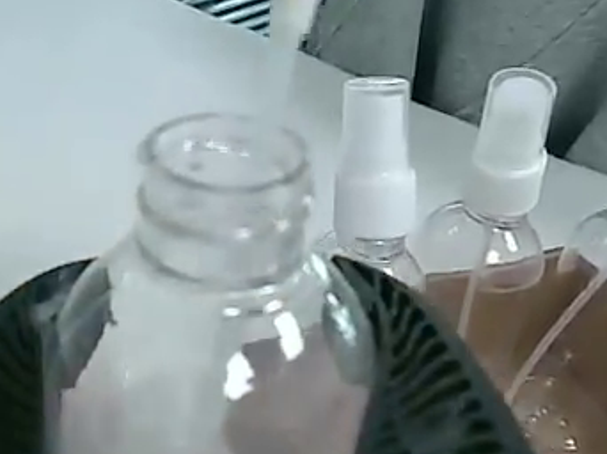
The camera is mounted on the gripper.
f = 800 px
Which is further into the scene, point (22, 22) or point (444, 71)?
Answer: Point (22, 22)
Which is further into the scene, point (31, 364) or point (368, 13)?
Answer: Point (368, 13)
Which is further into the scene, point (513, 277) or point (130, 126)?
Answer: Point (130, 126)
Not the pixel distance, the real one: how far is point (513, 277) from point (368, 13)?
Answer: 35.4cm
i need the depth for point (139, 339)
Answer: 10.4cm
